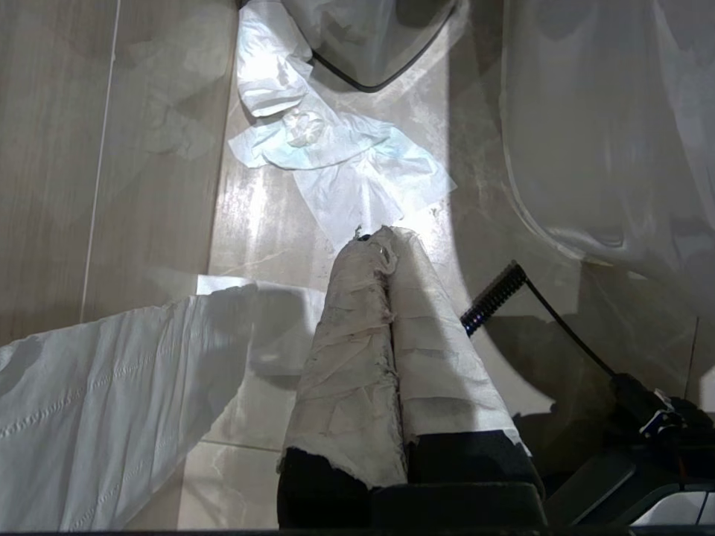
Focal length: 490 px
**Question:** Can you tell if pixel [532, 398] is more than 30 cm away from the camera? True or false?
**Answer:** True

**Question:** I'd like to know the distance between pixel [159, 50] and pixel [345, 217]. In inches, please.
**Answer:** 10.8 in

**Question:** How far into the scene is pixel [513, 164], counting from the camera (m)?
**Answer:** 0.582 m

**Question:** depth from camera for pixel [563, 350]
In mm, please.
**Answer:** 604 mm

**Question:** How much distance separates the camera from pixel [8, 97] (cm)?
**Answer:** 21.6 cm

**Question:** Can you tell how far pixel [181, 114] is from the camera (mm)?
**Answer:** 427 mm

